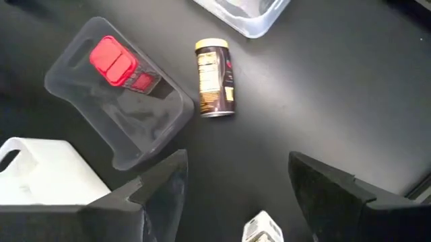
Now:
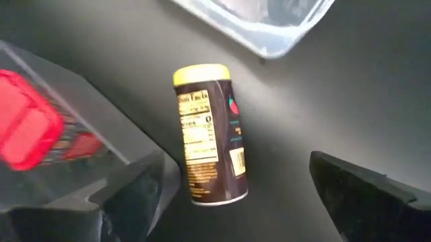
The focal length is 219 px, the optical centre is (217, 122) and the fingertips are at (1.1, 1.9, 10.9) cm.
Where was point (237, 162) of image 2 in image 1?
[229, 94]
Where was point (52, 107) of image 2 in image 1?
[132, 55]
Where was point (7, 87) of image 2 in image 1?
[110, 44]
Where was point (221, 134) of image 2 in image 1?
[221, 77]
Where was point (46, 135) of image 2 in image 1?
[129, 68]
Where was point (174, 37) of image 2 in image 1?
[195, 23]
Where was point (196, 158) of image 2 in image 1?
[206, 89]
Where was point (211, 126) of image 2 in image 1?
[215, 71]
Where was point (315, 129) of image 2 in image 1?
[279, 84]
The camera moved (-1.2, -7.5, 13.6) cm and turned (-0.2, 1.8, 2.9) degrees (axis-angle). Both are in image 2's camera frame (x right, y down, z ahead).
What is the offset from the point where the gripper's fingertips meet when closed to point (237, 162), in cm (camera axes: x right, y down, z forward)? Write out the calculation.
In image 1: (229, 94)
Lens distortion: small
Corrected for the turn = (229, 94) rotated by (0.2, -1.8, -2.9) degrees = (221, 93)
Shift in y = 93 - 162 = -69 px
Pixels from centre = 93 - 122 = -29 px
Depth = (focal length · move down - pixels from centre · move ahead) / shift = (219 · (-7.5) - (-29) · 13.6) / (-69) = (-1642.5 - (-394.4)) / (-69) = -1248.1 / (-69) = 18.1 cm
Right of the camera = (x - centre x) · depth / focal length = (237 - 217) · 18.1 / 219 = 1.7 cm
Down from the camera = (y - centre y) · depth / focal length = (162 - 122) · 18.1 / 219 = 3.3 cm
Offset = (right, down, depth) - fingertips = (1.7, 3.3, 18.1) - (1.1, 1.9, 10.9) = (0.6, 1.4, 7.2) cm
Would the fingertips close on that exact spot? no
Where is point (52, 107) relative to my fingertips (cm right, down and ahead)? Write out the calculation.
In image 1: (132, 55)
Lens distortion: small
Corrected for the turn = (132, 55) rotated by (0.2, -1.8, -2.9) degrees = (121, 58)
Shift in x = 121 - 52 = 69 px
Pixels from centre = 121 - 217 = -96 px
Depth = (focal length · move right - pixels from centre · move ahead) / shift = (219 · (-1.2) - (-96) · 13.6) / 69 = (-262.8 - (-1305.6)) / 69 = 1042.8 / 69 = 15.1 cm
Right of the camera ≈ -11.5 cm
Down from the camera ≈ -1.0 cm
Offset = (right, down, depth) - fingertips = (-11.5, -1.0, 15.1) - (1.1, 1.9, 10.9) = (-12.6, -2.9, 4.2) cm
Would the fingertips close on that exact spot? no
